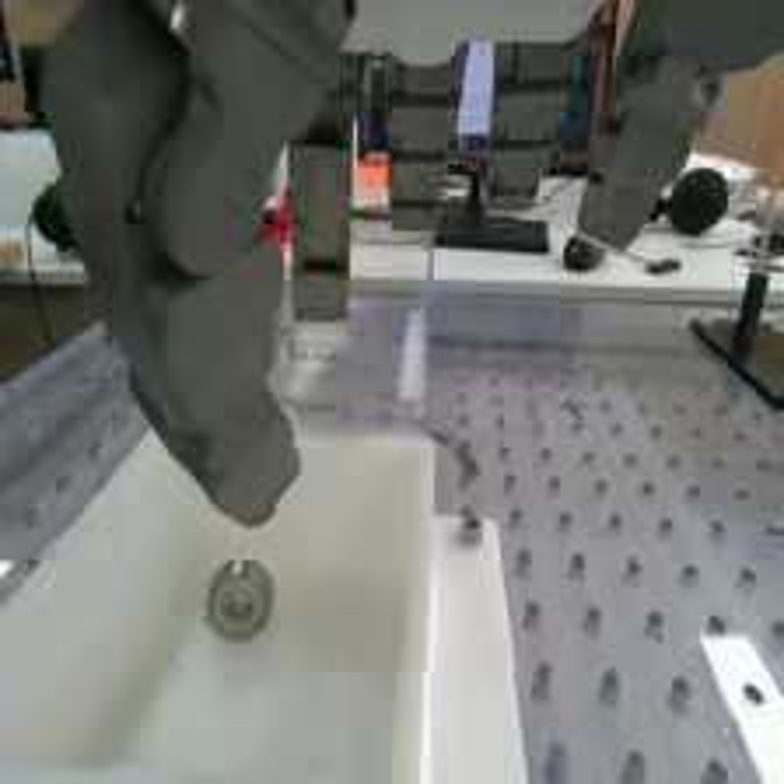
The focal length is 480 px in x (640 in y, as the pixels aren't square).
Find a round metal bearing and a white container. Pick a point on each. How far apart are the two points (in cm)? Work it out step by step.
Round metal bearing: at (239, 600), depth ≈ 18.5 cm
White container: at (358, 509), depth ≈ 17.6 cm
Offset across the image ≈ 5.5 cm
Depth offset = 18.5 − 17.6 = 0.9 cm
Straight-line distance = √(offset across the image² + depth offset²) = √(5.5² + 0.9²) = 5.6 cm
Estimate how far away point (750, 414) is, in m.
0.315
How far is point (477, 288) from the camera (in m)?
0.756
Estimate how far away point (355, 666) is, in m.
0.173
